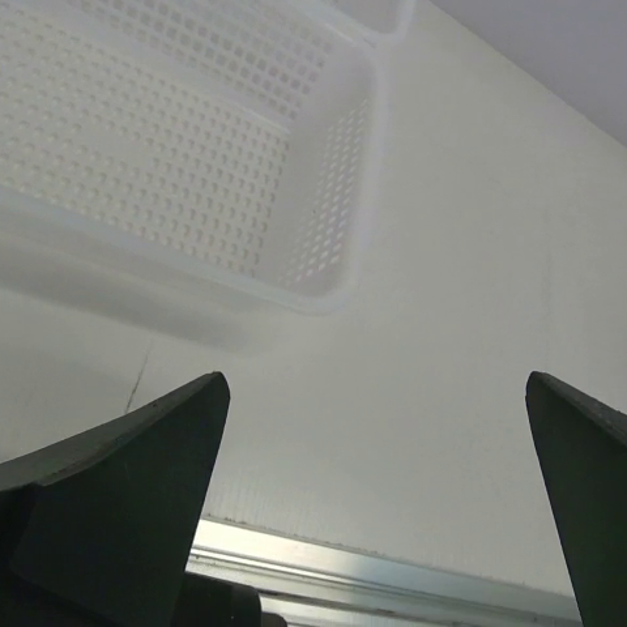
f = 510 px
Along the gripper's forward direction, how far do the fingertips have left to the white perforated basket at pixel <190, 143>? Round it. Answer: ~30 cm
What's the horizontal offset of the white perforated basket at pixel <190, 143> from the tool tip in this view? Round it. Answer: left 16 cm
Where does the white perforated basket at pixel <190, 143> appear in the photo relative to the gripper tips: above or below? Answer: above
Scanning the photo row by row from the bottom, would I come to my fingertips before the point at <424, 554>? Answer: no
